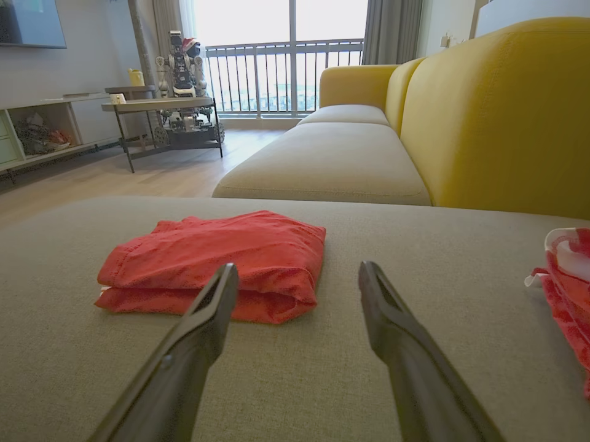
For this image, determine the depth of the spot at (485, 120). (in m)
That's 0.577 m.
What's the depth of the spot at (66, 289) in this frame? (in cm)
Estimated at 33.4 cm.
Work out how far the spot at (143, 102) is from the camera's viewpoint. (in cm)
About 216.7 cm from the camera.
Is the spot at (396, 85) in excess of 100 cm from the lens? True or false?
true
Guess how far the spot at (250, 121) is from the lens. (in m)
The spot at (250, 121) sits about 3.763 m away.
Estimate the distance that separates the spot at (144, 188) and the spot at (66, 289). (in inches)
It's about 64.9 in.
